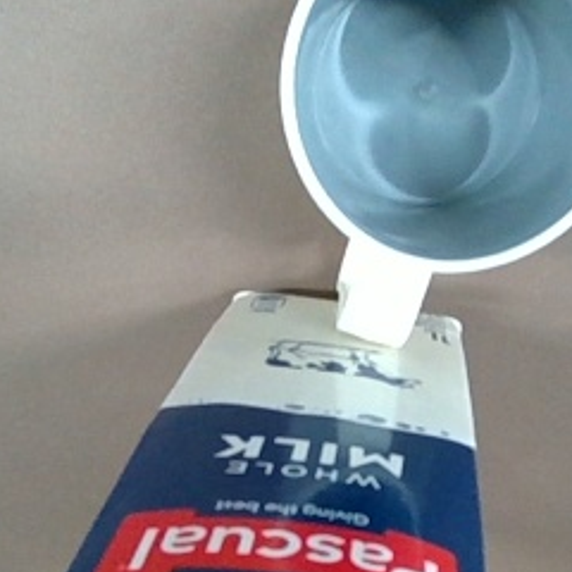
Operator: If a laser pointer held at the cup put its dot on the handle, in which direction across the image was it shining, right or left?
Robot: Left.
Operator: If a plate must go to the left of both the cup and the milk in the image, which one must it go beside, the cup or the milk?
Robot: The milk.
Operator: If a robot cleared objects in order of distance from the camera, nearest first, would the milk be cleared before the handle?
Robot: Yes.
Operator: Would the camera flash's light be weaker by the time it reached the handle than at the milk?
Robot: Yes.
Operator: Relative to the handle, is steering to the right a move away from or toward it?
Robot: Toward.
